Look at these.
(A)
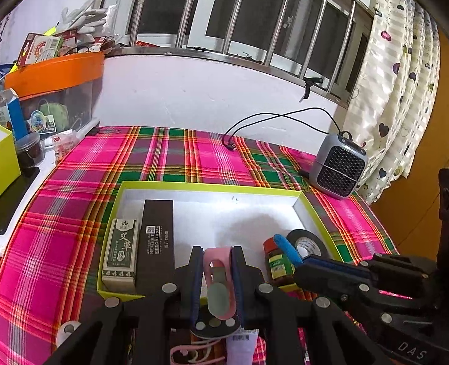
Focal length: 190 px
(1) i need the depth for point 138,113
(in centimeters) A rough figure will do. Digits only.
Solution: 53
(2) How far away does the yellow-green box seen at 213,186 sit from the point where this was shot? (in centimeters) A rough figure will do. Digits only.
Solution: 26
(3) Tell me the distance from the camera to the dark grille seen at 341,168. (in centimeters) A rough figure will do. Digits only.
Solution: 35
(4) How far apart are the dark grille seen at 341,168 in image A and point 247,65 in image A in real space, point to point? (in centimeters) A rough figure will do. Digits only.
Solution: 41
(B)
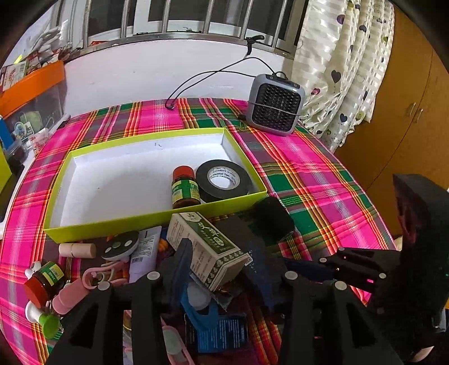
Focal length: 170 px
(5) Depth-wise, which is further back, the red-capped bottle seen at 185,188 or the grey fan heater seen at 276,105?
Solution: grey fan heater
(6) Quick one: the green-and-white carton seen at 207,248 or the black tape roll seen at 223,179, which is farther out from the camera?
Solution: black tape roll
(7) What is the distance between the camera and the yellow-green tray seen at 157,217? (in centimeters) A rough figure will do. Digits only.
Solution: 16
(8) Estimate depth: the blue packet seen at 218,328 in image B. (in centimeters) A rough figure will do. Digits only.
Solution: 11
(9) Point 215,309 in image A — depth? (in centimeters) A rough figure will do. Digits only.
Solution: 10
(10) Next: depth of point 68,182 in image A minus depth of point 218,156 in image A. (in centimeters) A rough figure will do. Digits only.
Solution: -17
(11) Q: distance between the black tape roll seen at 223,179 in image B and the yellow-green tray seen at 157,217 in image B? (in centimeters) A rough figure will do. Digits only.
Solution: 10
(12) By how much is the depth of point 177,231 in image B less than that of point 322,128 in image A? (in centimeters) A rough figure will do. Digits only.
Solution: 54
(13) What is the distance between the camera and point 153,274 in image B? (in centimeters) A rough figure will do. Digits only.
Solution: 8
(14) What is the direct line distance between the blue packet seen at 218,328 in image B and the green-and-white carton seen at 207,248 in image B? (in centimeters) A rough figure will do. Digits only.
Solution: 7
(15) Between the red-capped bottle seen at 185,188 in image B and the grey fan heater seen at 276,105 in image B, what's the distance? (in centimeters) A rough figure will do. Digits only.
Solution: 28
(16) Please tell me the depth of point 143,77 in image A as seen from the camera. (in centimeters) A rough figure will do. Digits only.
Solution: 47
